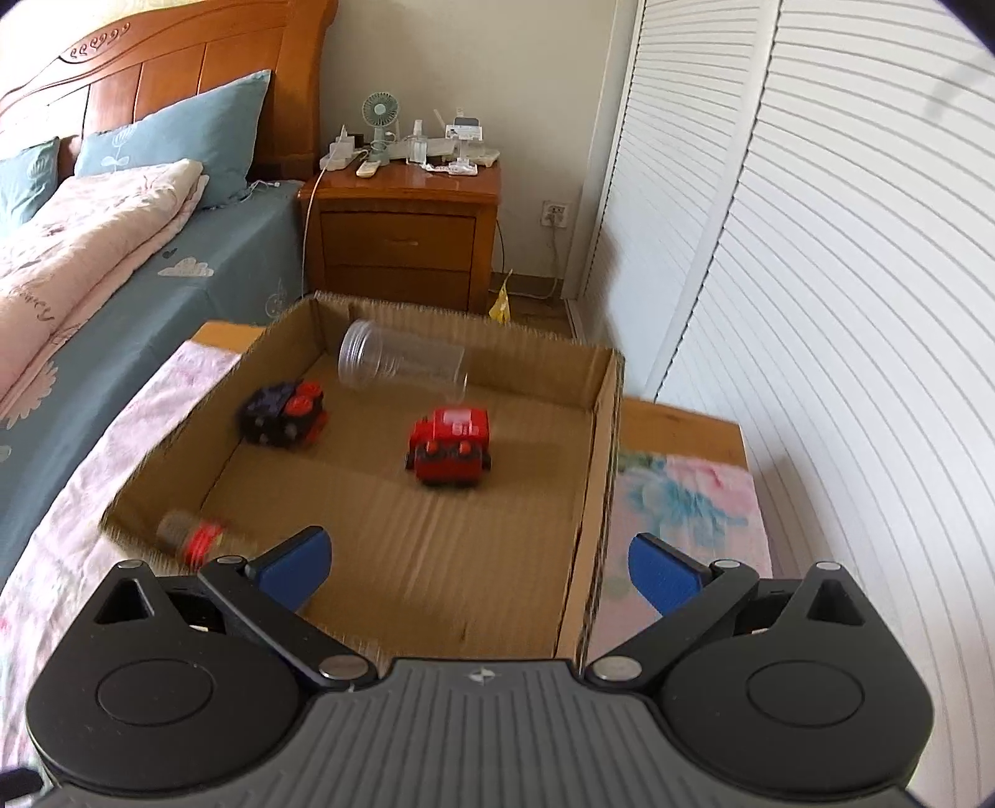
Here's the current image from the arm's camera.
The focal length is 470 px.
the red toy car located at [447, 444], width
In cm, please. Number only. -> 5.0
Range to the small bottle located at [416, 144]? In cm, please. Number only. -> 105.4
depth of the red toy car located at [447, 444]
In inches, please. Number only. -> 11.5
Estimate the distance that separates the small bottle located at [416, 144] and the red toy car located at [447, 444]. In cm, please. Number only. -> 108.4
